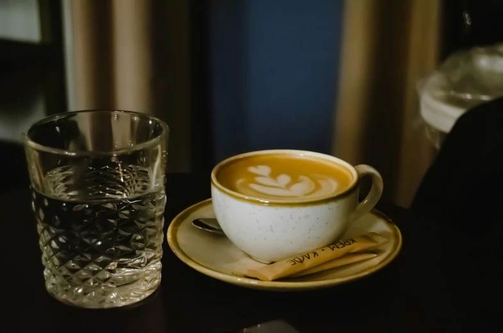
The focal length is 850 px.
1. I need to know: is the saucer at 238,262 over 9 inches from the camera?
yep
2. How distant is the saucer at 238,262 from the white ceramic cup at 289,216? No need to be exact.
about 2 inches
3. Report the depth value at the metal spoon. No need to be exact.
about 23 inches
4. Guess how far the paper sachet at 317,258 is from the lens. No need to be exact.
about 21 inches
